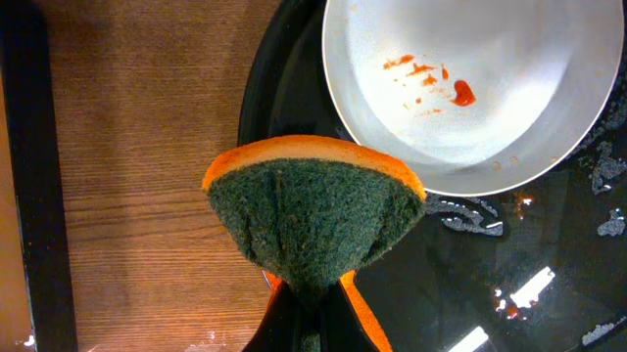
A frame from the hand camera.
is the plate seen at <491, 88> further away than 10 centimeters from cam
Reply YES or NO. Answer: YES
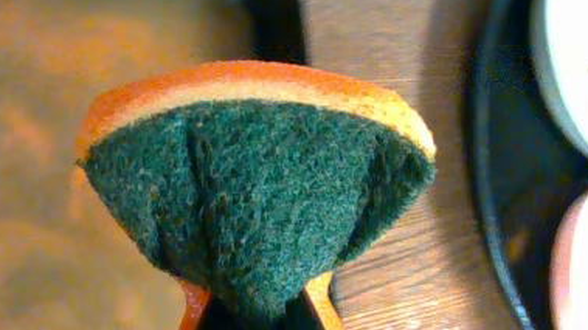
is the green-faced orange sponge seen at <255, 195> further away than 10 centimeters from cam
Reply YES or NO. Answer: NO
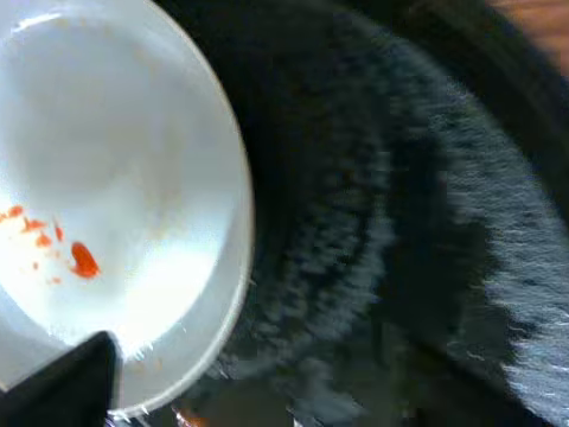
is the plate seen at <81, 178> further away than 7 centimeters from cam
Reply YES or NO. Answer: YES
